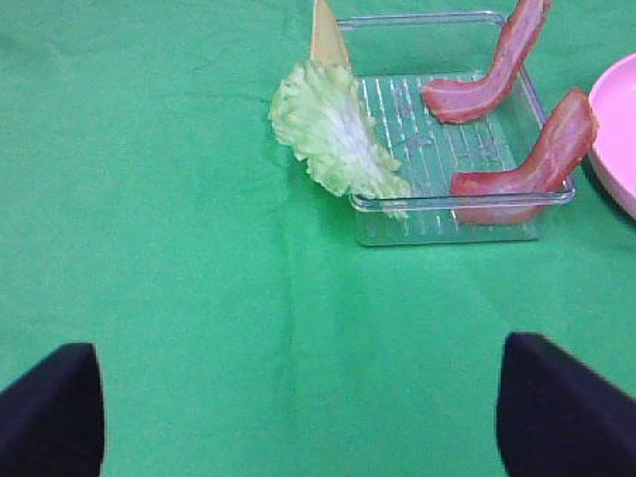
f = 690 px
Q1. If the arm adds an item to the right end of the row formed by the lettuce and the bacon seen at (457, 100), which one does it go next to, the lettuce or the bacon?
A1. the bacon

Q2. Should a gripper that must stay clear of the bacon avoid moving left from the lettuce, as seen by the camera?
A2. no

